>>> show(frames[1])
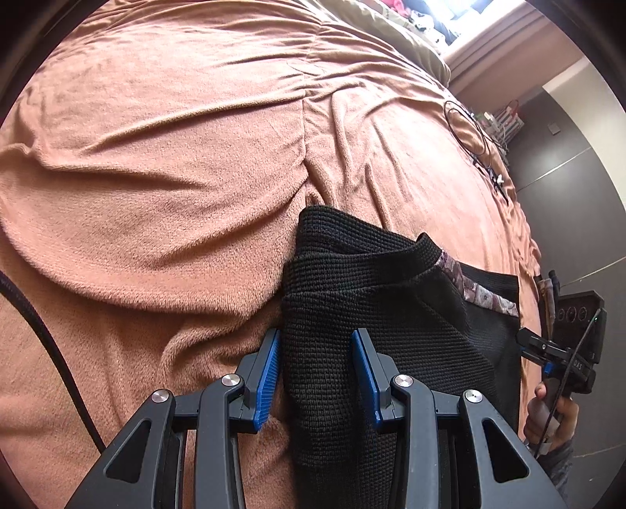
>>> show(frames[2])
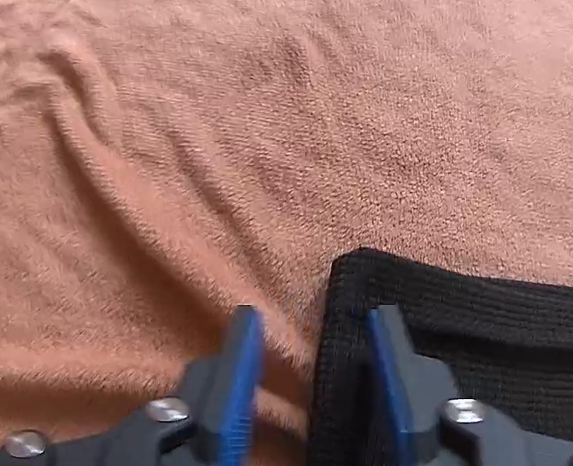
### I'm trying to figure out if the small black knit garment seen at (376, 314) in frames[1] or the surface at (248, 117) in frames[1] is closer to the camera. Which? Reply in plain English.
Between the small black knit garment seen at (376, 314) in frames[1] and the surface at (248, 117) in frames[1], the one more in the foreground is the small black knit garment seen at (376, 314) in frames[1].

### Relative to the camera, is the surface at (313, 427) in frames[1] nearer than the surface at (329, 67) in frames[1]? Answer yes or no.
Yes

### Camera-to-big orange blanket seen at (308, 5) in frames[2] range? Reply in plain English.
The range from the camera to the big orange blanket seen at (308, 5) in frames[2] is 20.9 cm.

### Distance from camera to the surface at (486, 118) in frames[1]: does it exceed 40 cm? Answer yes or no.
Yes

